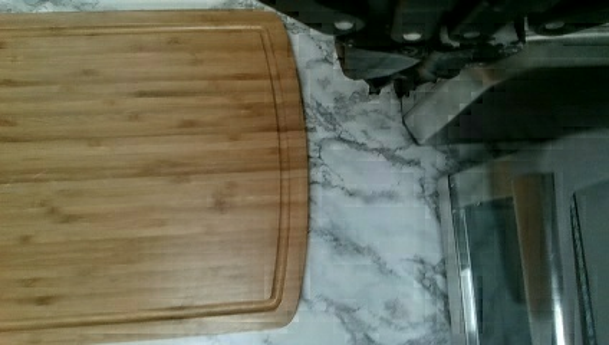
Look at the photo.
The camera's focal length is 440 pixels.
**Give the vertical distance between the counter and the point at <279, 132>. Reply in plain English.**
It's 16mm up.

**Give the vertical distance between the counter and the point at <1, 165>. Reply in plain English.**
It's 16mm up.

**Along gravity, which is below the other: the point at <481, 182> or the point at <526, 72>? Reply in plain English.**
The point at <481, 182> is lower.

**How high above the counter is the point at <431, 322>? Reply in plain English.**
It's 0mm up.

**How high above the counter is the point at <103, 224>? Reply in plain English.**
It's 18mm up.

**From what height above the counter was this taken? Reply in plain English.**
It's 414mm up.

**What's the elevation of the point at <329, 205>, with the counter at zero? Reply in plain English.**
Its height is 0mm.

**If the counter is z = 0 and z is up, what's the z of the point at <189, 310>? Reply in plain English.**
It's 17mm up.

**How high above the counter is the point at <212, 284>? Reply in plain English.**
Its height is 18mm.

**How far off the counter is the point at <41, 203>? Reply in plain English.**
Its height is 17mm.

